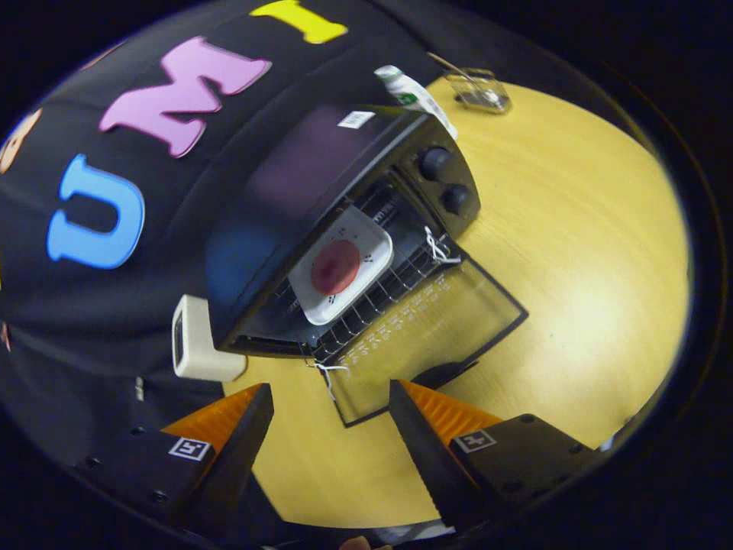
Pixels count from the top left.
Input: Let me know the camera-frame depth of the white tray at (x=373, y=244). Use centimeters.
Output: 29.2 cm
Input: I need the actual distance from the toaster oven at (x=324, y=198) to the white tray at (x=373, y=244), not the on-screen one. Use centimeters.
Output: 11.2 cm
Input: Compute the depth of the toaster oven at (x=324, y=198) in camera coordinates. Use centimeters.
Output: 19.4 cm
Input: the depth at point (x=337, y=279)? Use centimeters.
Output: 30.9 cm
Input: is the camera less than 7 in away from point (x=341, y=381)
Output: No
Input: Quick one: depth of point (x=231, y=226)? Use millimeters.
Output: 293 mm
